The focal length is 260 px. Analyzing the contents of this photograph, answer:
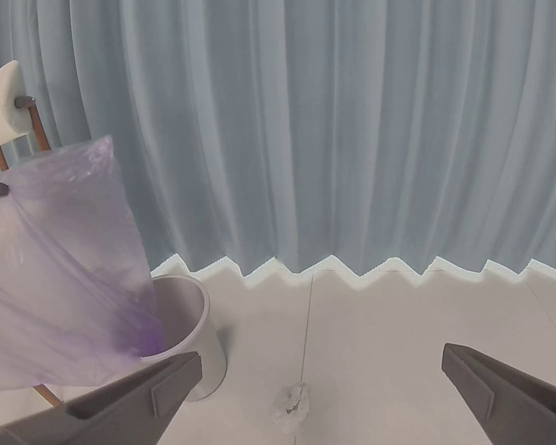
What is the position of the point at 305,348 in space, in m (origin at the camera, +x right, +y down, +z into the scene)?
(0.065, 0.322, 0.633)

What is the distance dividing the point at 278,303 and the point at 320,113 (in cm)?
54.3

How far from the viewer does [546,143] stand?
1.453ft

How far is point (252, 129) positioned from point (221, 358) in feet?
1.91

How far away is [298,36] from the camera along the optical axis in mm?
506

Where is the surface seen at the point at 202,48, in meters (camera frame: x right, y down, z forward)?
(-0.188, -0.401, 0.547)

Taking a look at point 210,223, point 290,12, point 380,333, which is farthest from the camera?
point 210,223

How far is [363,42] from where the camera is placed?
0.48 meters

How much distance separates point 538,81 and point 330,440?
0.93m

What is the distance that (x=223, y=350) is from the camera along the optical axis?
64.2 cm

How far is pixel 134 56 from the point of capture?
0.58 meters

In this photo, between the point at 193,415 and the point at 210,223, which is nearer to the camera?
the point at 193,415

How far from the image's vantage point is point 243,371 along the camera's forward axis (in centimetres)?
60.8

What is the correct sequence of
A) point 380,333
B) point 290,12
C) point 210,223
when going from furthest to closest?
1. point 210,223
2. point 380,333
3. point 290,12

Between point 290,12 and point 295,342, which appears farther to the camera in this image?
point 295,342

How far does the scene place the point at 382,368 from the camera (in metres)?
0.54

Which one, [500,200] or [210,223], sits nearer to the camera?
[500,200]

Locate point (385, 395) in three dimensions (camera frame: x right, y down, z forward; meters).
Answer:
(0.225, 0.387, 0.483)

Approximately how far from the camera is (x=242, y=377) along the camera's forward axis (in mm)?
592

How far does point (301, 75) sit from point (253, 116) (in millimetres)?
176

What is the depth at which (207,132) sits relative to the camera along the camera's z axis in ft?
2.25

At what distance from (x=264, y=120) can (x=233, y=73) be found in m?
0.14

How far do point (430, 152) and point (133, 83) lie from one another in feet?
2.65
